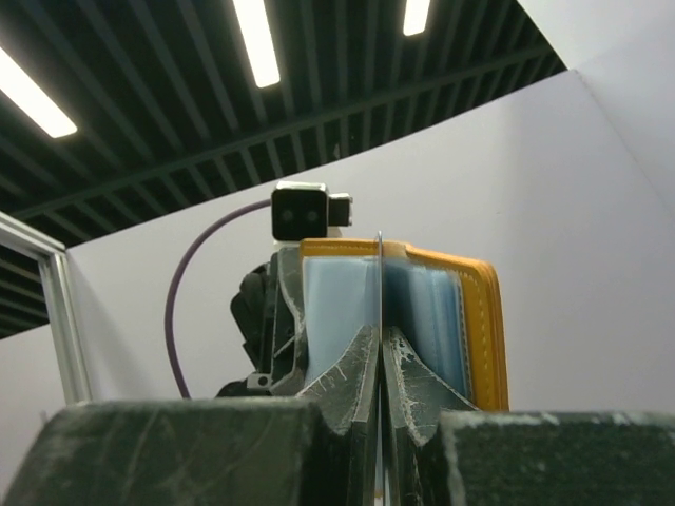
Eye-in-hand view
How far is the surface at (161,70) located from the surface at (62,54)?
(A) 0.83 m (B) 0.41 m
(B) 0.41 m
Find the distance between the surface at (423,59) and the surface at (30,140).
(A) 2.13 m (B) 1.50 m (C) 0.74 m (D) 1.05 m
(A) 2.13 m
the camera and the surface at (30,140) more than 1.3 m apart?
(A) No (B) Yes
(B) Yes
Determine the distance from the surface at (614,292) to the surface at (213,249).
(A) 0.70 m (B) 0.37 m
(A) 0.70 m
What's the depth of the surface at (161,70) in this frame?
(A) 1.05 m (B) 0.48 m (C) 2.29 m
(C) 2.29 m
